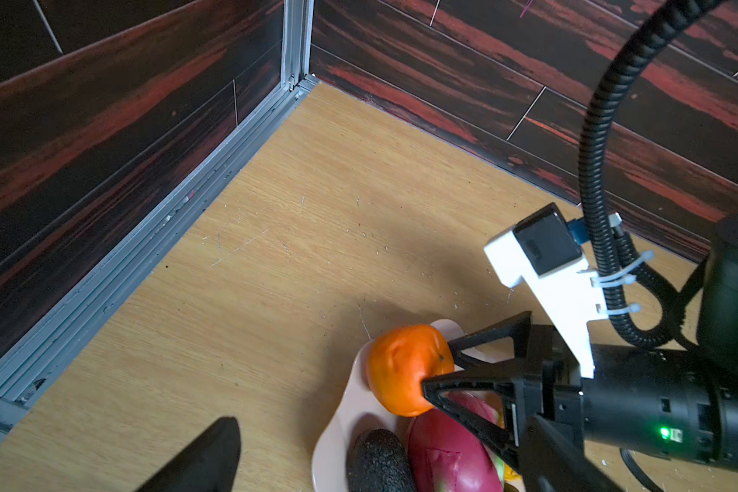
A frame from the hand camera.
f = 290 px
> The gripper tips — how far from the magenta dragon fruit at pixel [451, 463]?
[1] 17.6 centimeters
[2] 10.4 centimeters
1
